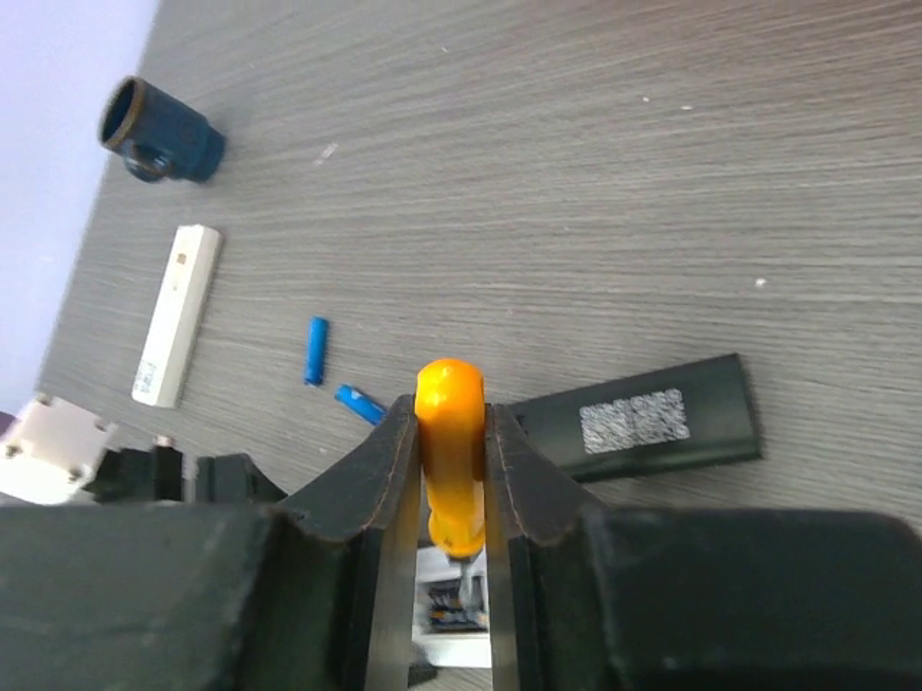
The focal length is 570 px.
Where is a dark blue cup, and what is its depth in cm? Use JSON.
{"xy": [164, 140], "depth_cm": 45.4}
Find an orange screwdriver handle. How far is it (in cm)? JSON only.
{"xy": [450, 385], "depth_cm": 12.2}
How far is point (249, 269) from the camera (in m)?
0.430
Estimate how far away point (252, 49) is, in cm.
51.3
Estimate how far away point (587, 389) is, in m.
0.234
